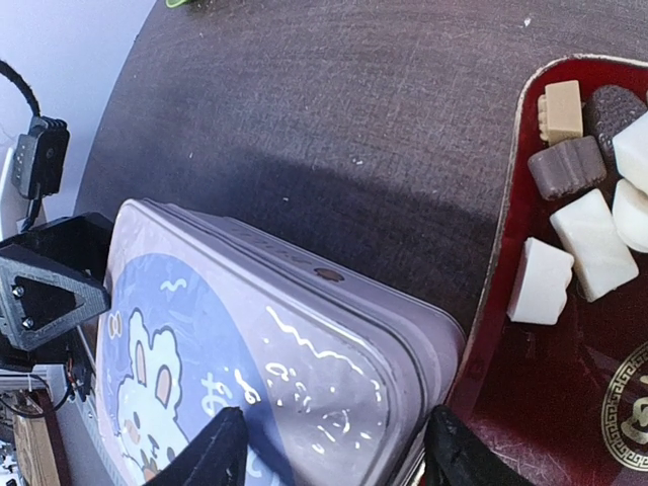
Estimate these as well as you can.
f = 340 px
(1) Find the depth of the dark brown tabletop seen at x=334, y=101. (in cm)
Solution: 18.1
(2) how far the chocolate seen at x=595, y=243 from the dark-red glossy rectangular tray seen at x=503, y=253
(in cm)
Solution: 3.3
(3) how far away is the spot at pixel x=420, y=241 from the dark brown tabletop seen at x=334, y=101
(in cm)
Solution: 9.4
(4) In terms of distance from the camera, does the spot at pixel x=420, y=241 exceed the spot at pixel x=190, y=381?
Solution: Yes.
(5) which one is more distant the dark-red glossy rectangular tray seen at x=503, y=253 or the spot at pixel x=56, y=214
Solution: spot at pixel x=56, y=214
